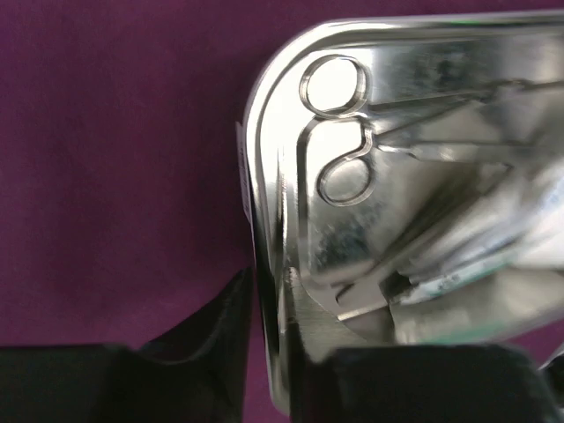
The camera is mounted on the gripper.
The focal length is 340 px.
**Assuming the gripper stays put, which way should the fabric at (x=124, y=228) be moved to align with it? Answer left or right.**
right

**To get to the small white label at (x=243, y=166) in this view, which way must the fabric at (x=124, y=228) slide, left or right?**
right

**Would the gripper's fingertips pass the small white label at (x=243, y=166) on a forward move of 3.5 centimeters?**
yes

